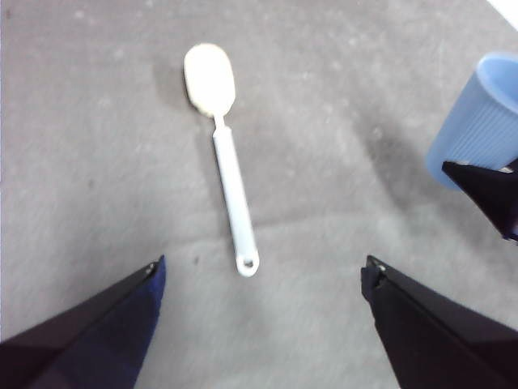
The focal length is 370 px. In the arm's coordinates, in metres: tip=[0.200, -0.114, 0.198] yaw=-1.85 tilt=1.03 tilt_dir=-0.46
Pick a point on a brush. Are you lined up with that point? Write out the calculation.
Brush: pixel (231, 186)
Spot straight below the gripper: (192, 377)
Error right in the picture ~ 0.016 m
Error up in the picture ~ 0.170 m
Picture right, in the arm's axes = (cos(yaw), sin(yaw)) = (cos(-1.85), sin(-1.85)) = (-0.276, -0.961)
Picture up, in the arm's axes = (-sin(yaw), cos(yaw)) = (0.961, -0.276)
Move = error right * picture right + error up * picture up = 0.016 * (-0.276, -0.961) + 0.170 * (0.961, -0.276) = (0.159, -0.062) m
Goal = tip + move = (0.200, -0.114) + (0.159, -0.062) = (0.359, -0.176) m
Distance to move = sqrt(0.159**2 + (-0.062)**2) = 0.171 m
Lined up (within 0.02 m)? 0.171 >= 0.02, so no
